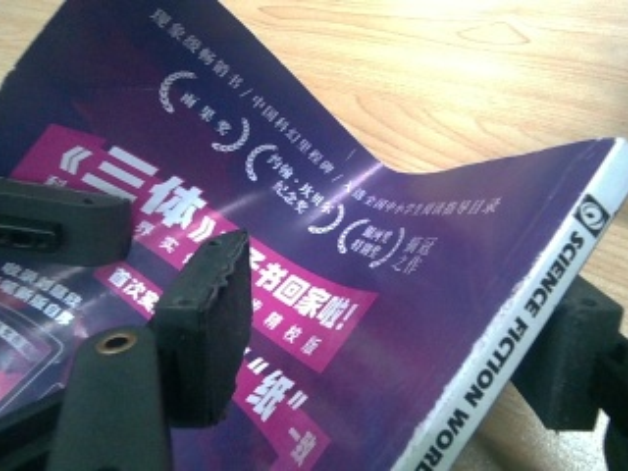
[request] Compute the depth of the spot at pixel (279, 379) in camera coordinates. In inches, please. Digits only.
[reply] 4.5
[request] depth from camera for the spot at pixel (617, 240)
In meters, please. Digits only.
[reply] 0.121
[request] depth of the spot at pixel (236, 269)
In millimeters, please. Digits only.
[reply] 78
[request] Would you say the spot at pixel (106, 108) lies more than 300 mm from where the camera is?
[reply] No.
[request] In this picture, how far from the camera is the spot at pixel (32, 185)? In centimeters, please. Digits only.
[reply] 12.9
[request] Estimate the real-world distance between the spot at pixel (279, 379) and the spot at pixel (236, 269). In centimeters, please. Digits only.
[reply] 4.9
